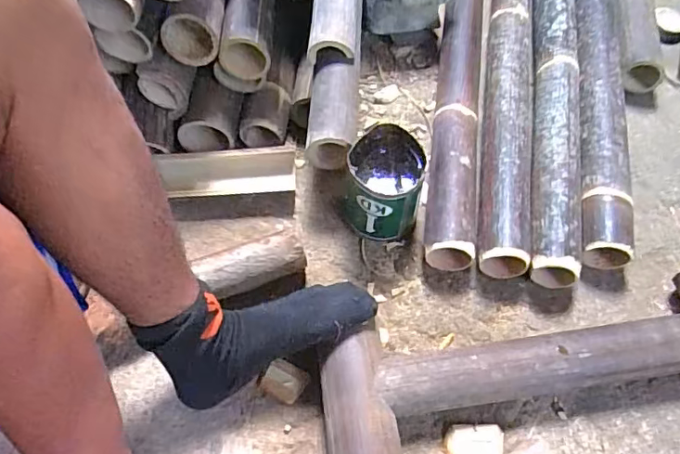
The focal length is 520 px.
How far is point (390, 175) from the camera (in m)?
0.64
